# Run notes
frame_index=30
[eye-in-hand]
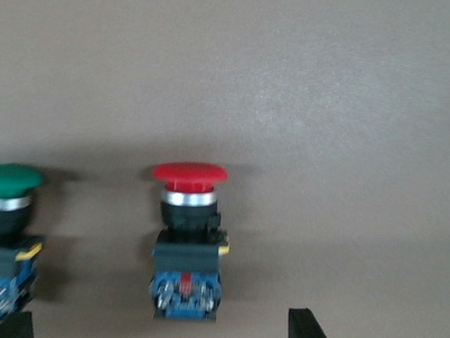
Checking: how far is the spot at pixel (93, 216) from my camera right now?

24.5 centimetres.

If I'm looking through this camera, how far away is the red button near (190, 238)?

22.3 centimetres.

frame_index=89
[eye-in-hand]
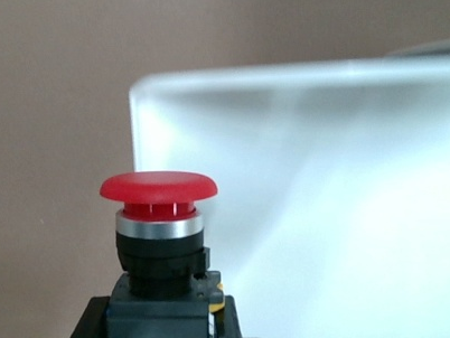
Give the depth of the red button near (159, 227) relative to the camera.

13.6 centimetres.

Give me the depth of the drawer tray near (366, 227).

25.3 centimetres.

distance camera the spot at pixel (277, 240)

25.2 centimetres.

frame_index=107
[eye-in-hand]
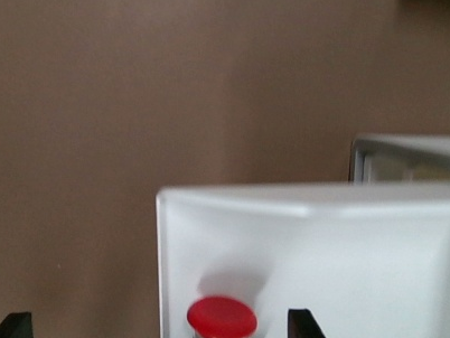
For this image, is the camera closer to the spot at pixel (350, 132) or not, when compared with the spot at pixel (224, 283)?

No.

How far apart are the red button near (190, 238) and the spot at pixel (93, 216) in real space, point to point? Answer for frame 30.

6.3 centimetres.

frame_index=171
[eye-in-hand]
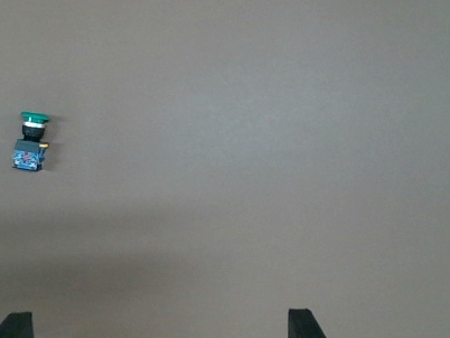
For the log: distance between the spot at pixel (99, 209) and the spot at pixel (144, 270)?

10.8 centimetres.

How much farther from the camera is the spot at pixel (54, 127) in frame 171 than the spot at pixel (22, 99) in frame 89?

26.8 centimetres.

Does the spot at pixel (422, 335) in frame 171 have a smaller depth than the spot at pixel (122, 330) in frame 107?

No.

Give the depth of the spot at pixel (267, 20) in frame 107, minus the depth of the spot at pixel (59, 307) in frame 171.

-22.6 centimetres.

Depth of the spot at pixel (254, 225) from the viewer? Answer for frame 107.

24.6 centimetres.

